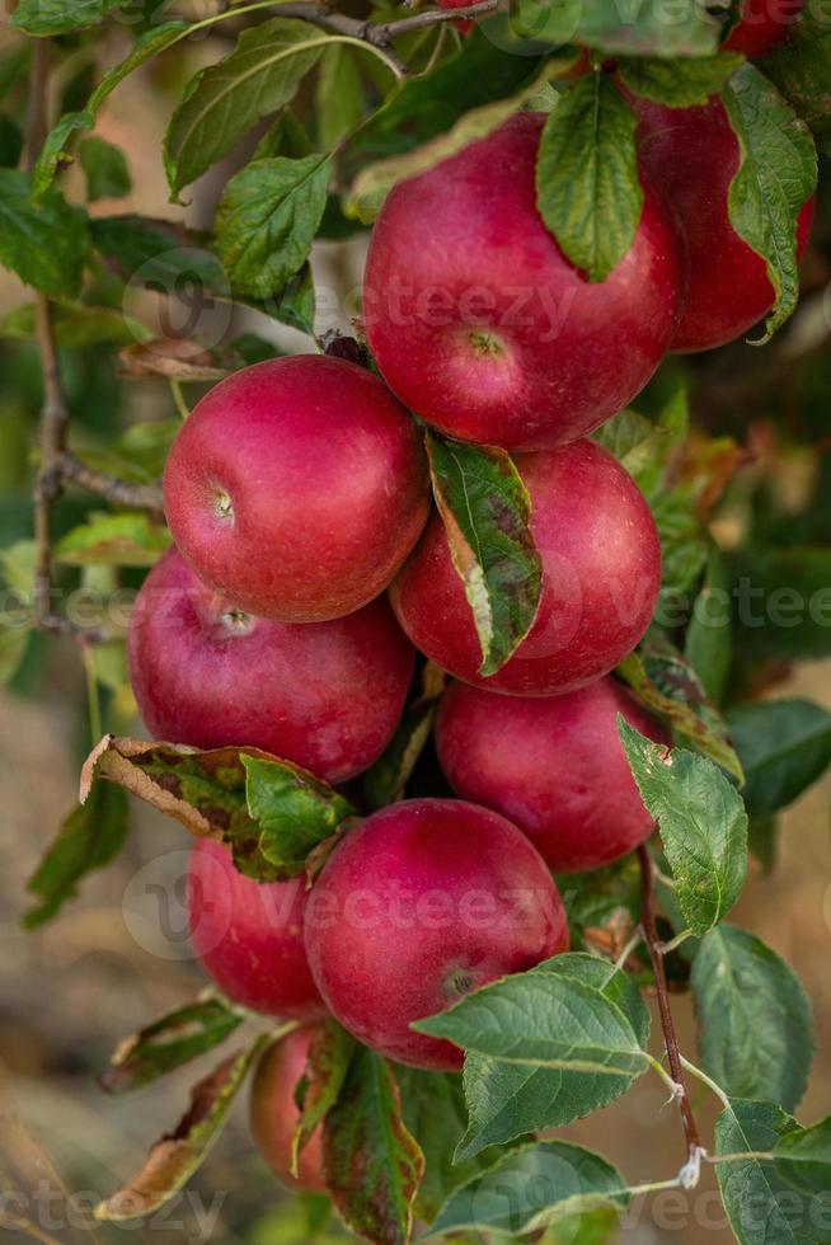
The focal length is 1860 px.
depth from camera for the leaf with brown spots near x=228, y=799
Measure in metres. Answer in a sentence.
Its depth is about 0.471 metres.
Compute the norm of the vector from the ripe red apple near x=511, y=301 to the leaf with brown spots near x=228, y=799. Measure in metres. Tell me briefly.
About 0.152 metres.
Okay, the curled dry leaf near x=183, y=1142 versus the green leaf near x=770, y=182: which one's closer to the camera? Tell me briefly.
Going with the green leaf.
